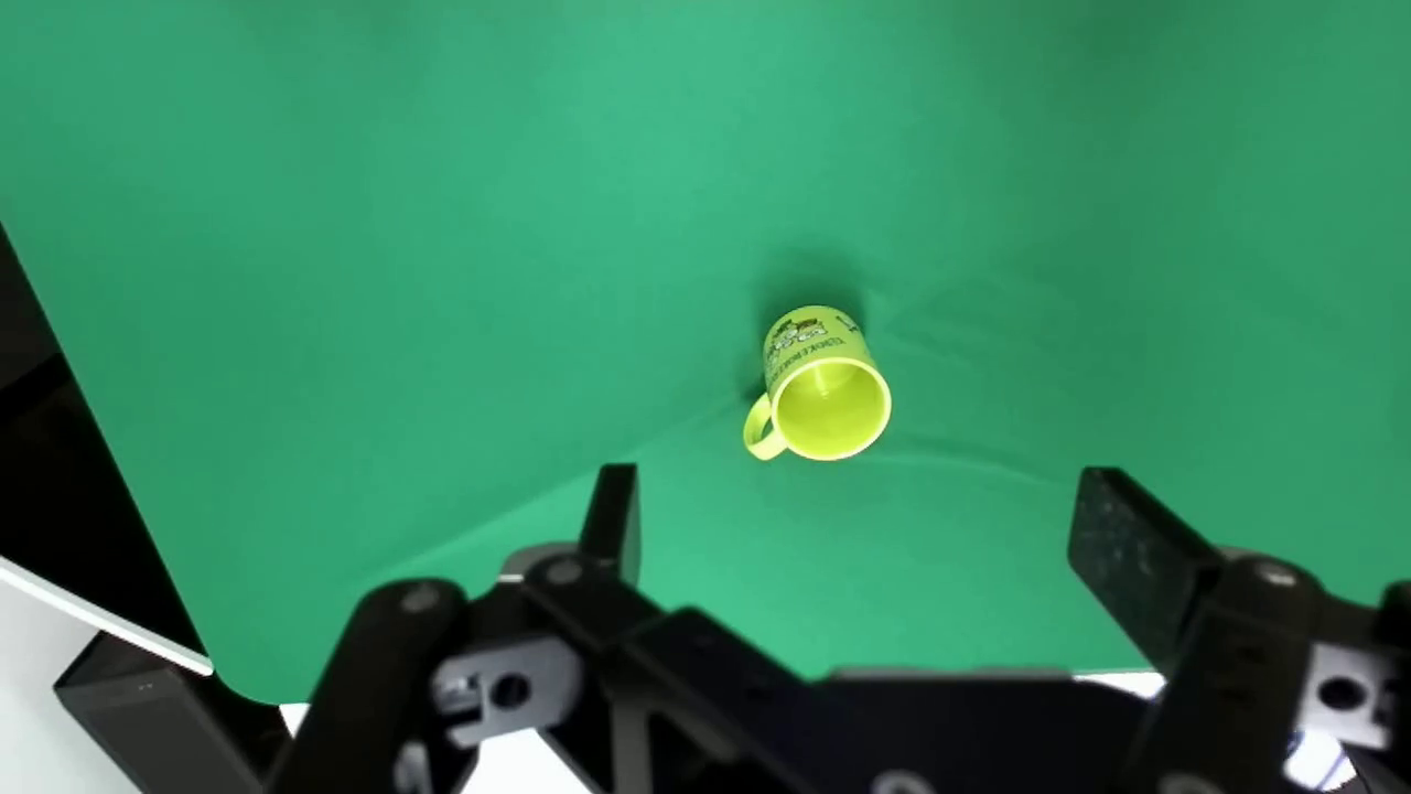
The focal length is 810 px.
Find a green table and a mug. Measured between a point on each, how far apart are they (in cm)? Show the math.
Green table: at (441, 277), depth ≈ 62.7 cm
Mug: at (830, 409), depth ≈ 64.4 cm
Offset across the image ≈ 32.1 cm
Depth offset = 64.4 - 62.7 = 1.7 cm
Distance = √(offset across the image² + depth offset²) = √(32.1² + 1.7²) = 32.1 cm
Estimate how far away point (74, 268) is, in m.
0.618
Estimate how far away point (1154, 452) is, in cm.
72.3
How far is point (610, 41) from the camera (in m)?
0.548
